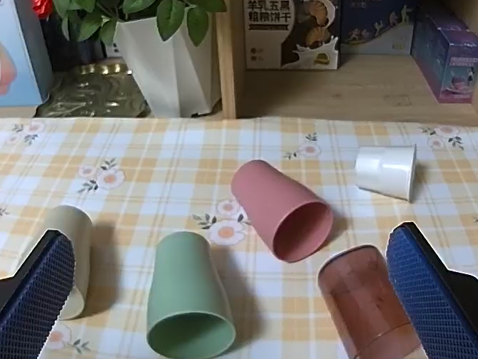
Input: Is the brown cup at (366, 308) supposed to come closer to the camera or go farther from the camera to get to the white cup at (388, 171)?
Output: farther
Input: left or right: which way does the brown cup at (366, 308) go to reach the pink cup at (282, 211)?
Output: left
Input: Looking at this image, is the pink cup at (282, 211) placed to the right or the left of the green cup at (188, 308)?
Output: right
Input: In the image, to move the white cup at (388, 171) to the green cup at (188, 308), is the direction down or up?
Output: down
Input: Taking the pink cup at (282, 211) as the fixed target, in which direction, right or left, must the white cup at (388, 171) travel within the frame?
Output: left
